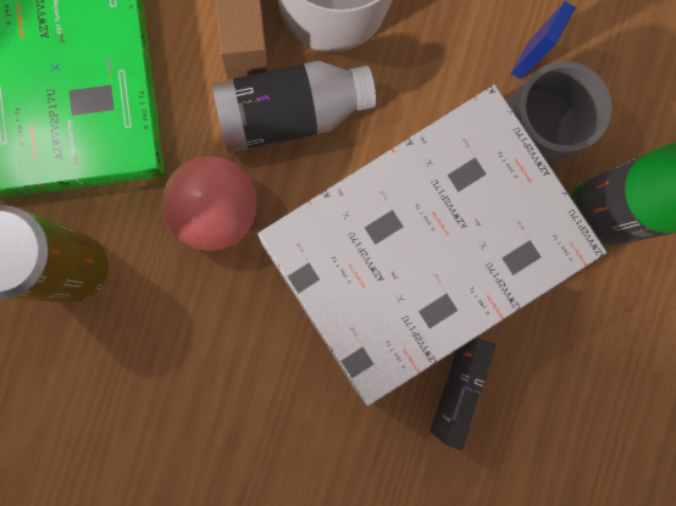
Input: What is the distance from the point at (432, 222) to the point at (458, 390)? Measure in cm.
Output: 12
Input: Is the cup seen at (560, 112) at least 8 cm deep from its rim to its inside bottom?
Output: no
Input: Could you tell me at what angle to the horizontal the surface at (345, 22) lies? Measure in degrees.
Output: 88
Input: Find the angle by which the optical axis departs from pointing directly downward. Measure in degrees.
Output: 7
